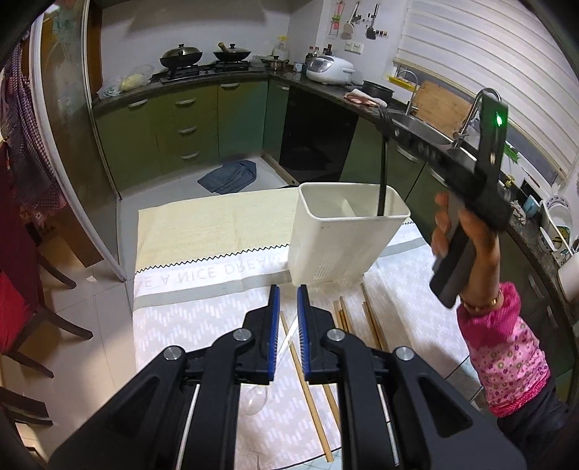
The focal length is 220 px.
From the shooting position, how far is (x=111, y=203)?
1.186 metres

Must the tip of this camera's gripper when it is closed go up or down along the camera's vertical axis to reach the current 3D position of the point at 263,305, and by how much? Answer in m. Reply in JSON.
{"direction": "down", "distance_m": 0.067}

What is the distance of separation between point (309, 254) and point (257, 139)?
1.762 metres

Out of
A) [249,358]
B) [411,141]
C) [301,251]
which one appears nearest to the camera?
[249,358]

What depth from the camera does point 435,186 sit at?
746 mm

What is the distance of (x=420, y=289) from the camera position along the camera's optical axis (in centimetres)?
37.2

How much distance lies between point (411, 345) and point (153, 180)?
1838 mm

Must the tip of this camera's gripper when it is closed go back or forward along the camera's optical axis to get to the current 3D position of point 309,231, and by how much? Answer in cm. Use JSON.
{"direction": "forward", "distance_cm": 11.7}

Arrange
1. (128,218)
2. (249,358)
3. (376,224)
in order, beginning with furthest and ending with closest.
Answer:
(128,218) → (376,224) → (249,358)

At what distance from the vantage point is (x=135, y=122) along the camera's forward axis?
1062 millimetres

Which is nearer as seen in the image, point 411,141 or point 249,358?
point 249,358

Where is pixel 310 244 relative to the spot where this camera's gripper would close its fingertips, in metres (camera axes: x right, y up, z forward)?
(0.028, 0.027, 0.133)

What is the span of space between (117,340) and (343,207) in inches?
46.52

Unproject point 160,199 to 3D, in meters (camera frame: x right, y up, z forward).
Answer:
(-0.946, 0.286, 1.452)

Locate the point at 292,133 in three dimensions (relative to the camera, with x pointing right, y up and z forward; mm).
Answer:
(35, 731, 1439)

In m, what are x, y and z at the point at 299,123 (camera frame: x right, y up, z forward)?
(0.083, 0.753, 1.325)

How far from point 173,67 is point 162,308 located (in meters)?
1.672

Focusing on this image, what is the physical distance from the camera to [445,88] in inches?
34.72

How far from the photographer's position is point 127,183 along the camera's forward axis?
4.459 ft

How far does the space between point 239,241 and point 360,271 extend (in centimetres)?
21.9

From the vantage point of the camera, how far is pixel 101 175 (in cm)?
104.9

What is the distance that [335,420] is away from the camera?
219 mm

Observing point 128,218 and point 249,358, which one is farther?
point 128,218

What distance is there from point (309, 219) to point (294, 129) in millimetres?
1367

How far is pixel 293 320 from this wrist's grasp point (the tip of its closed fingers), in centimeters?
20.3

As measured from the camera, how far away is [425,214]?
0.833 m

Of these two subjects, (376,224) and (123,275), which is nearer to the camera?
(376,224)
